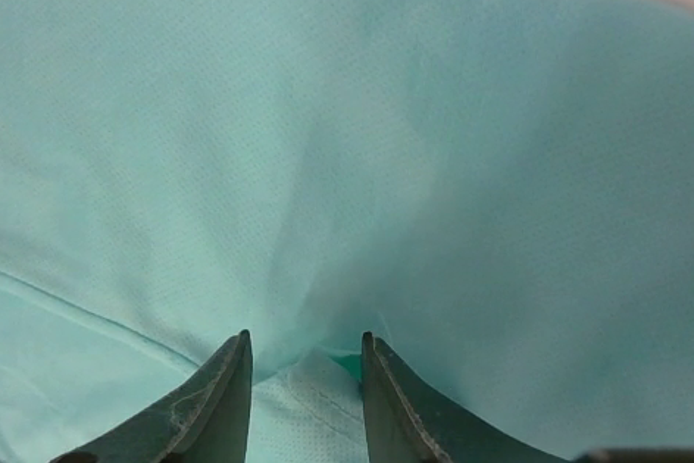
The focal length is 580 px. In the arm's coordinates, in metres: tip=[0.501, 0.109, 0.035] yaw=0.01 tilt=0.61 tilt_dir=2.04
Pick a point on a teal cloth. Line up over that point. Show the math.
Teal cloth: at (140, 140)
Going straight down, the gripper lands at: (326, 321)
Error right in the image ≈ -0.055 m
Error up in the image ≈ 0.051 m
Image right, in the arm's axes = (cos(yaw), sin(yaw)) = (cos(0.01), sin(0.01)) = (1.000, 0.010)
Image up, in the arm's axes = (-sin(yaw), cos(yaw)) = (-0.010, 1.000)
Move = error right × image right + error up × image up = -0.055 × (1.000, 0.010) + 0.051 × (-0.010, 1.000) = (-0.056, 0.050) m
Goal = tip + move = (0.501, 0.109) + (-0.056, 0.050) = (0.445, 0.159) m
Length of the move = √((-0.056)² + 0.050²) = 0.075 m
Already lined up (within 0.02 m)? 0.075 ≥ 0.02, so no
